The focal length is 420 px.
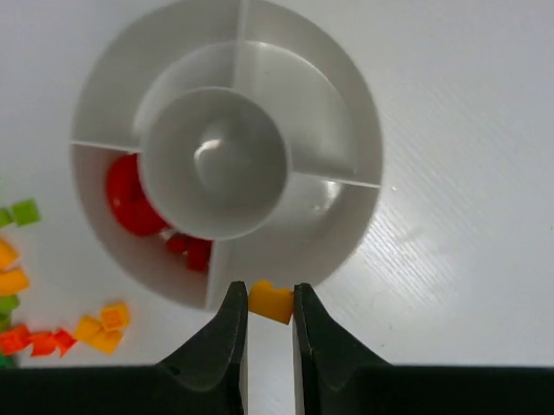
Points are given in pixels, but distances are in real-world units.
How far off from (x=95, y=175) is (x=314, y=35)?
130 millimetres

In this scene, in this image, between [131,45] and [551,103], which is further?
[551,103]

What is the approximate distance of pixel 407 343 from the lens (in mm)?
299

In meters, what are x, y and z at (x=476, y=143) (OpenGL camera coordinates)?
(0.134, 0.043, -0.278)

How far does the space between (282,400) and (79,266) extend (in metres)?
0.18

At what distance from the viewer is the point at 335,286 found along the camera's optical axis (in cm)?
29.5

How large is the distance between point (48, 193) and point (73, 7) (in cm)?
12.5

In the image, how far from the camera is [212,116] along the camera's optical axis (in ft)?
0.77

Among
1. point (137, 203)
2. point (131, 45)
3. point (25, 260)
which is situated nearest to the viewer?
point (131, 45)

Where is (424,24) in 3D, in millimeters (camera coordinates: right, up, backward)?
(94, 117, -269)

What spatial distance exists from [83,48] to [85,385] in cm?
29.6

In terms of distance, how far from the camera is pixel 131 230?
0.765ft

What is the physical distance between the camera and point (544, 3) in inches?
10.43

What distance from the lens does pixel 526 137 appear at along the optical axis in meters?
0.28

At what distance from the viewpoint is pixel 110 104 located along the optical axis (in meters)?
0.22

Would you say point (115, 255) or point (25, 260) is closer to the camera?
point (115, 255)

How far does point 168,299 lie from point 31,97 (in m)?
0.18

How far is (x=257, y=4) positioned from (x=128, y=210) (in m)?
0.12

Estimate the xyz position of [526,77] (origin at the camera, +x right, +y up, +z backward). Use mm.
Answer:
(163, 85, -271)

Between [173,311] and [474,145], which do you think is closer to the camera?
[474,145]

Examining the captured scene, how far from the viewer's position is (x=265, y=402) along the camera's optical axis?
0.31 meters

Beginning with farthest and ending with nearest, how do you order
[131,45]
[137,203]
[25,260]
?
[25,260] → [137,203] → [131,45]

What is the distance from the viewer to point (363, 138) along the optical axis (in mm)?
210
